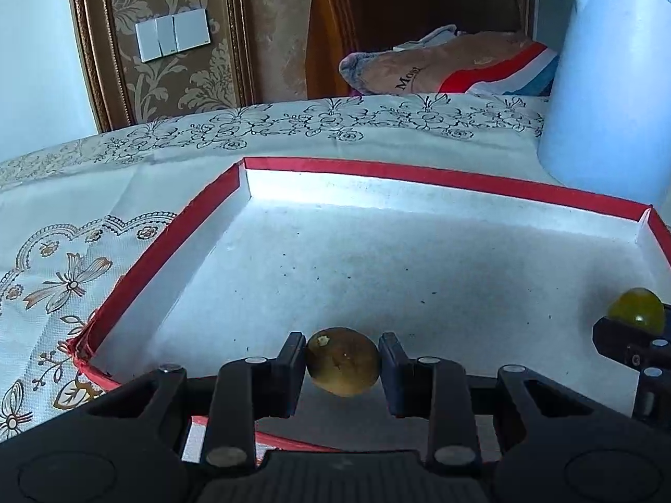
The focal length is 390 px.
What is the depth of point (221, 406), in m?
0.076
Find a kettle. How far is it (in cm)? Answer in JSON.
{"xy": [630, 91], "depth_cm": 23.8}
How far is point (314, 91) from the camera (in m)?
1.104
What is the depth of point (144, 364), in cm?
18.0
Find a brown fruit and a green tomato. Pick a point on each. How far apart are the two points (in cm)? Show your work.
Brown fruit: pixel (340, 359), depth: about 13.6 cm
Green tomato: pixel (638, 307), depth: about 14.5 cm
Difference across the image: about 14.2 cm
Depth difference = 14.5 - 13.6 = 0.9 cm
Distance = sqrt(difference across the image^2 + depth difference^2) = sqrt(14.2^2 + 0.9^2) = 14.2 cm
